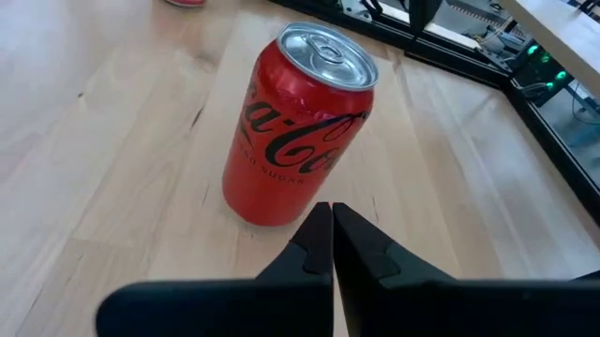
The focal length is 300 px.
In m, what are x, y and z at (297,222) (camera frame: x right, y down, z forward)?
(-0.002, 0.041, 0.228)

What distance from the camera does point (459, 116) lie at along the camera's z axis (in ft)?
1.396

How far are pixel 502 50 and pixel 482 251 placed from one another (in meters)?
0.488

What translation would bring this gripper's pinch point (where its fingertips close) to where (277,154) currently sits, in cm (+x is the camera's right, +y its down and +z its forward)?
(-2.2, -2.5, 4.0)

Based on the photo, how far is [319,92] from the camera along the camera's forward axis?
4.96 inches

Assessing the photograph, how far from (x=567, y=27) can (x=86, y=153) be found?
17.60 inches

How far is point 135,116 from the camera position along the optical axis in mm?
240

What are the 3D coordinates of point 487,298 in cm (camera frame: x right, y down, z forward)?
(2.2, 1.5, 3.5)

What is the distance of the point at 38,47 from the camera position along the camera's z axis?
9.90 inches

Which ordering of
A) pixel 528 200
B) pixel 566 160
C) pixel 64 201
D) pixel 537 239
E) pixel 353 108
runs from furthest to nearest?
pixel 566 160
pixel 528 200
pixel 537 239
pixel 64 201
pixel 353 108

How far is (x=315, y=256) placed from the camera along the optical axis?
0.223ft

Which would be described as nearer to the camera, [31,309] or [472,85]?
[31,309]

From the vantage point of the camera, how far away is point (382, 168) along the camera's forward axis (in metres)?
0.300

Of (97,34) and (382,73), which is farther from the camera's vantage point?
(382,73)

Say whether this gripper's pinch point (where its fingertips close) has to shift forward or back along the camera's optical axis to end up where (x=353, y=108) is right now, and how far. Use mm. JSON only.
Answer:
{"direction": "forward", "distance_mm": 25}

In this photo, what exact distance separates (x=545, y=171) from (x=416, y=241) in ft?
0.931

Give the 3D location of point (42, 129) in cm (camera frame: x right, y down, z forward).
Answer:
(-17.6, -2.6, 20.7)

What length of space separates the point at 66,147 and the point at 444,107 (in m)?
0.429

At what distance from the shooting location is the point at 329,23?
1.545 feet

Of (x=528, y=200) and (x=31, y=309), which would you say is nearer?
(x=31, y=309)

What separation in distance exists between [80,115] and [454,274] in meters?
0.314

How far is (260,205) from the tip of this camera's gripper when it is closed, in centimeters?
7.7

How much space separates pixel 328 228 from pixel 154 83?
0.248 metres

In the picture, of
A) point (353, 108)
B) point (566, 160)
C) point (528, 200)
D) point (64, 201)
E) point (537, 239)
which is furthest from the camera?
point (566, 160)

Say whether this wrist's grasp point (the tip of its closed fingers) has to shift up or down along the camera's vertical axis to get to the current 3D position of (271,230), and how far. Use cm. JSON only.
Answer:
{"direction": "down", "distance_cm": 2.6}

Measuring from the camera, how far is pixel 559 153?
0.426m

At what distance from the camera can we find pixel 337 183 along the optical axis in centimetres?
26.7
